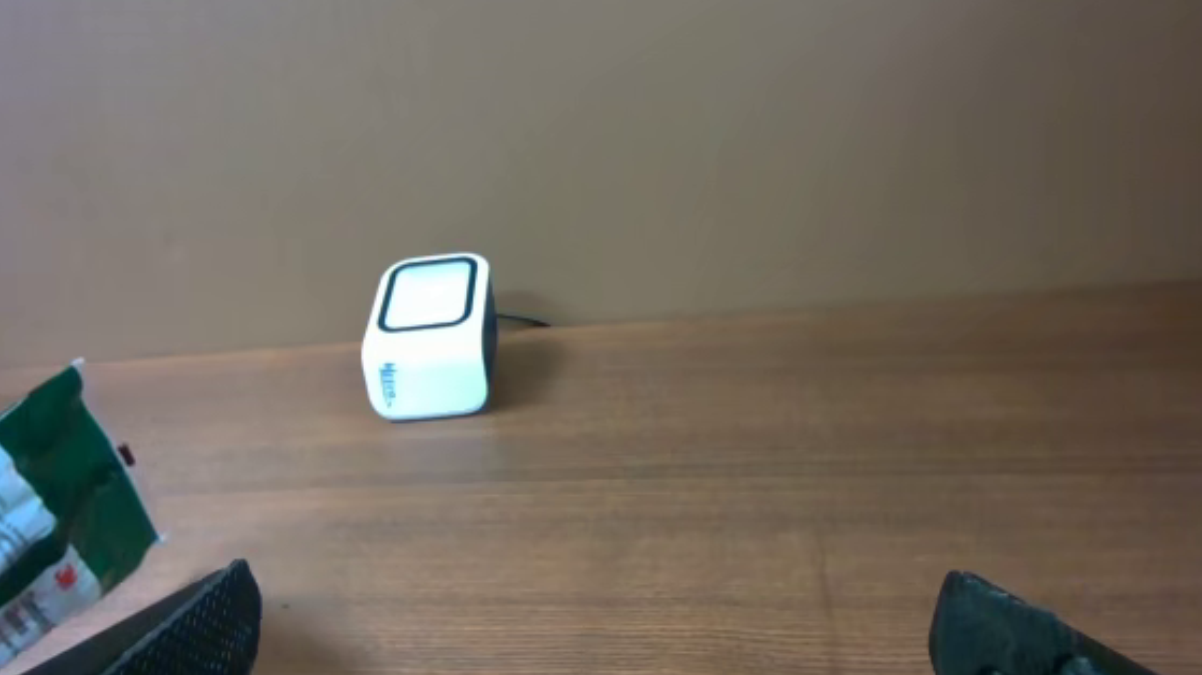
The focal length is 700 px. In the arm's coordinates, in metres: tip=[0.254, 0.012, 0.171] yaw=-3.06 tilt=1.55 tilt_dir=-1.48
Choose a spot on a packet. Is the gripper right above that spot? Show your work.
Packet: at (11, 527)
Going straight down, the gripper lands: below the picture
Gap right in the picture ≈ -0.178 m
Gap up in the picture ≈ 0.087 m
Picture right, in the arm's axes = (cos(yaw), sin(yaw)) = (cos(-3.06), sin(-3.06)) = (-0.997, -0.082)
Picture up, in the arm's axes = (-sin(yaw), cos(yaw)) = (0.082, -0.997)
Move = gap right × picture right + gap up × picture up = -0.178 × (-0.997, -0.082) + 0.087 × (0.082, -0.997) = (0.185, -0.072) m
New position = tip + move = (0.254, 0.012) + (0.185, -0.072) = (0.439, -0.060) m
Distance to move = √(0.185² + (-0.072)²) = 0.199 m
Lined up (within 0.02 m)? 0.199 ≥ 0.02, so no
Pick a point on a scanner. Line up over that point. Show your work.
Scanner: at (431, 338)
Going straight down, the gripper lands: below the picture
Gap right in the picture ≈ -0.136 m
Gap up in the picture ≈ 0.384 m
Picture right, in the arm's axes = (cos(yaw), sin(yaw)) = (cos(-3.06), sin(-3.06)) = (-0.997, -0.082)
Picture up, in the arm's axes = (-sin(yaw), cos(yaw)) = (0.082, -0.997)
Move = gap right × picture right + gap up × picture up = -0.136 × (-0.997, -0.082) + 0.384 × (0.082, -0.997) = (0.167, -0.372) m
New position = tip + move = (0.254, 0.012) + (0.167, -0.372) = (0.421, -0.360) m
Distance to move = √(0.167² + (-0.372)²) = 0.408 m
Lined up already (within 0.02 m)? 0.408 ≥ 0.02, so no
